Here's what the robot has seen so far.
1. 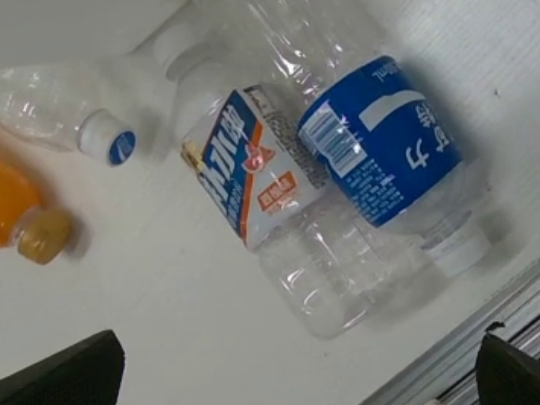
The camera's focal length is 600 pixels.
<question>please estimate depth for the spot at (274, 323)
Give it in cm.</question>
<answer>Estimated at 41.6 centimeters.</answer>
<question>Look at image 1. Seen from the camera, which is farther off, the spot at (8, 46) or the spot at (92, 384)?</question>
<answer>The spot at (8, 46), by depth.</answer>
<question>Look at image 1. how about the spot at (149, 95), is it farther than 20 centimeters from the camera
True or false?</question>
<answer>True.</answer>
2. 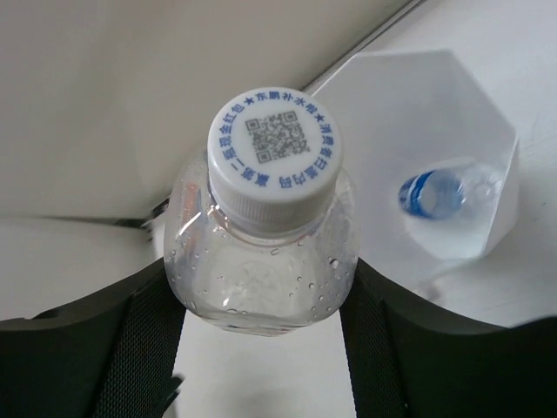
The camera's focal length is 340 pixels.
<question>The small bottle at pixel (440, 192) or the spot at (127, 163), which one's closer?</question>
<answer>The small bottle at pixel (440, 192) is nearer.</answer>
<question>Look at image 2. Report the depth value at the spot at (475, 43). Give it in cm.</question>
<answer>51.7 centimeters or so.</answer>
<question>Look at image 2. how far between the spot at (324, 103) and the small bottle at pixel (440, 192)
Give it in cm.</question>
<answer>I'd say 20.1 centimeters.</answer>
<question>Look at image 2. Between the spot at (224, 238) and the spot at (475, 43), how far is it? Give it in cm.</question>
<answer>Around 59.4 centimeters.</answer>
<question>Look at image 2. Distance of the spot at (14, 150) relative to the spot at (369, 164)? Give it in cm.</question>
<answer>~68.2 centimeters</answer>
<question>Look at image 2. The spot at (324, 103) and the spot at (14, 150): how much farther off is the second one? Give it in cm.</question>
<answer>That's about 31.0 centimeters.</answer>
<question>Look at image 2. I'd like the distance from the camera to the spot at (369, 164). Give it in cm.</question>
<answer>Maybe 47.4 centimeters.</answer>
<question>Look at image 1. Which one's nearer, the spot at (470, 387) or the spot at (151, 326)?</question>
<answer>The spot at (470, 387) is in front.</answer>
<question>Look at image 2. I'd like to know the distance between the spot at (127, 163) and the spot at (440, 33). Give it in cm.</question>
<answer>~70.7 centimeters</answer>
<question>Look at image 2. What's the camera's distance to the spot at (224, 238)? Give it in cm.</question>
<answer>9.2 centimeters, roughly.</answer>
